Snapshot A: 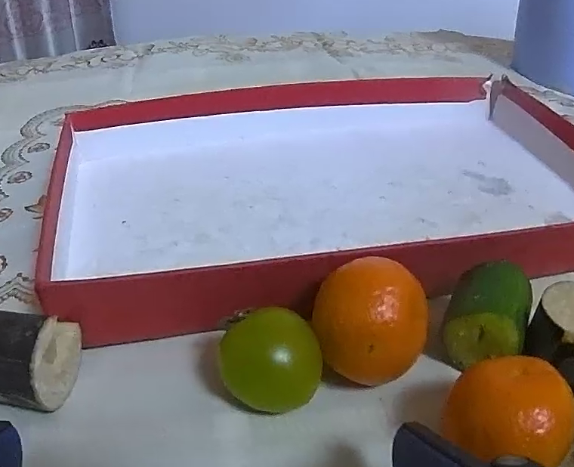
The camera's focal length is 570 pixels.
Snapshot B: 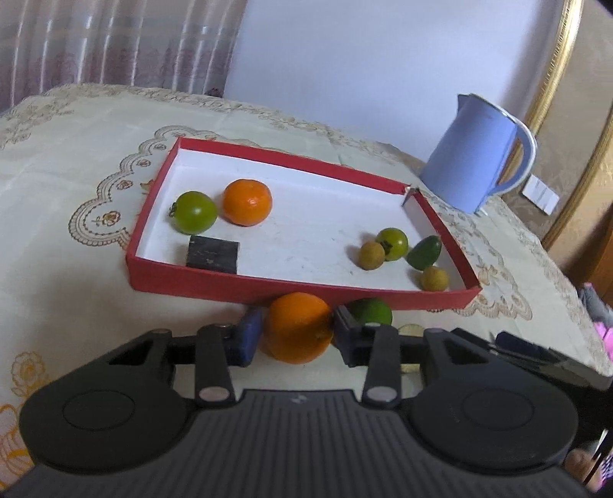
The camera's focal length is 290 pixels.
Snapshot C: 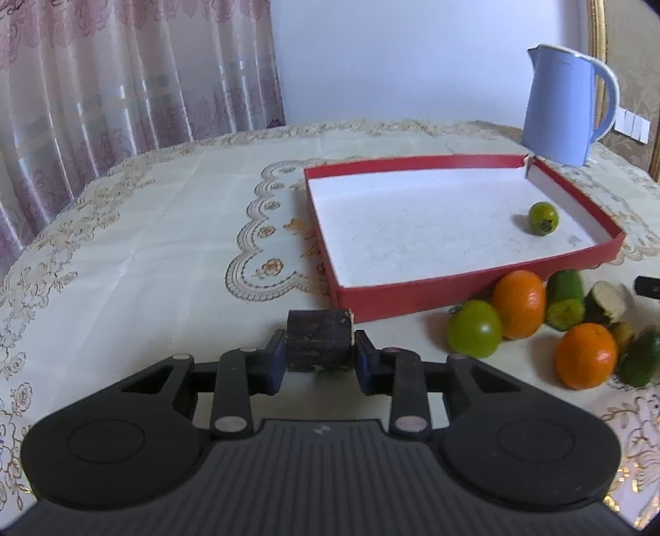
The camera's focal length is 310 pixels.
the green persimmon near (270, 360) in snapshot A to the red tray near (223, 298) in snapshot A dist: 4 cm
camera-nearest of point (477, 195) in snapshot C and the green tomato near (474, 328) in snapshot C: The green tomato near (474, 328) in snapshot C
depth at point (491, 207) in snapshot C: 29 cm
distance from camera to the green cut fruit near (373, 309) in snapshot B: 18 cm
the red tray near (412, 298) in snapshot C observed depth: 18 cm
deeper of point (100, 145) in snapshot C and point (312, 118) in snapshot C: Point (312, 118) in snapshot C
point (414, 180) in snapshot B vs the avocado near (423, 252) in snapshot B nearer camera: The avocado near (423, 252) in snapshot B
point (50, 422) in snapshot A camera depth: 17 cm
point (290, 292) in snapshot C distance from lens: 22 cm
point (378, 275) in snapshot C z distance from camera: 23 cm
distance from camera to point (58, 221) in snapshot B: 18 cm
